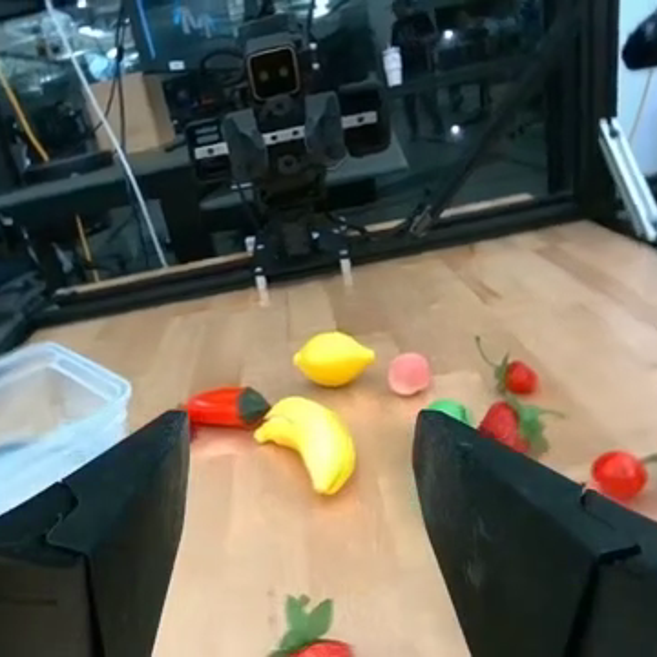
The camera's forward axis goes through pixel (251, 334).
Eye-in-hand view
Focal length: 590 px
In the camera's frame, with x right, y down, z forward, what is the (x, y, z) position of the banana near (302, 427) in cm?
(3.3, 6.1, 38.5)
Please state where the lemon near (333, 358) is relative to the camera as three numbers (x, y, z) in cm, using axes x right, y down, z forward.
(6.3, 1.9, 46.0)
